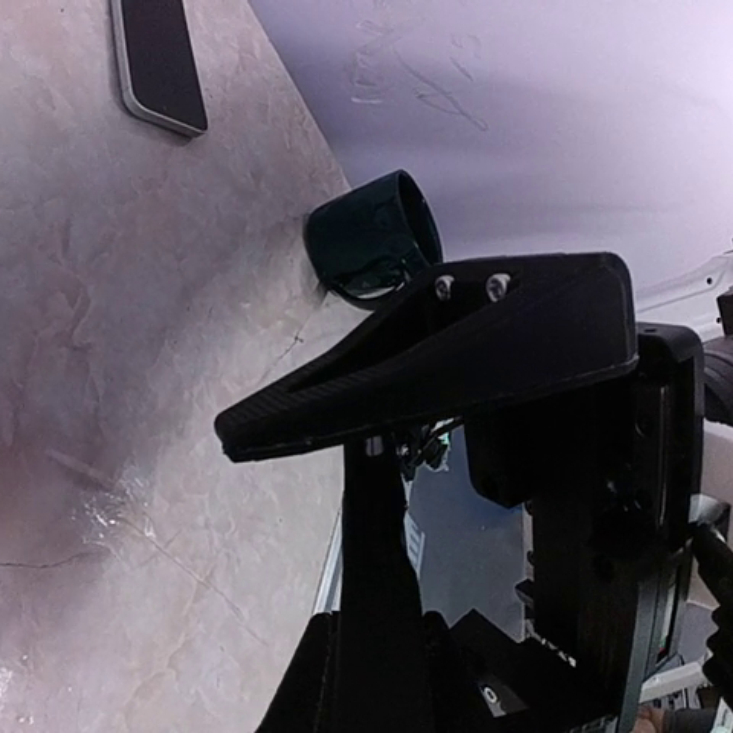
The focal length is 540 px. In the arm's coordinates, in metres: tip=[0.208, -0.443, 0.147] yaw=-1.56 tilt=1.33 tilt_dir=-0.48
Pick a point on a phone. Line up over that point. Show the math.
Phone: at (154, 49)
Where the gripper would land: (25, 618)
Error right in the picture ~ -0.046 m (measured in the arm's xy plane; from this camera angle, the point appears right of the landing spot)
Error up in the picture ~ 0.311 m
Picture right, in the arm's axes = (cos(yaw), sin(yaw)) = (cos(-1.56), sin(-1.56)) = (0.011, -1.000)
Picture up, in the arm's axes = (-sin(yaw), cos(yaw)) = (1.000, 0.011)
Move = error right * picture right + error up * picture up = -0.046 * (0.011, -1.000) + 0.311 * (1.000, 0.011) = (0.310, 0.049) m
Goal = tip + move = (0.208, -0.443) + (0.310, 0.049) = (0.518, -0.394) m
Length of the move = sqrt(0.310**2 + 0.049**2) = 0.314 m
Lined up already (within 0.02 m)? 0.314 >= 0.02, so no
